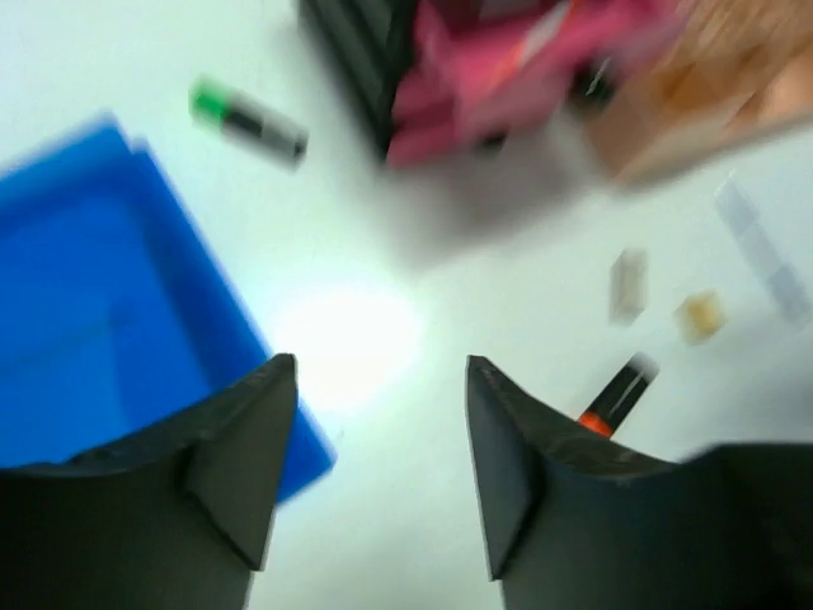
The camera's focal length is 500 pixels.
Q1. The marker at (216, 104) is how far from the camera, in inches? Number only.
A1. 16.9

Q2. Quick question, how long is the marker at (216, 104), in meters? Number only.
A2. 0.113

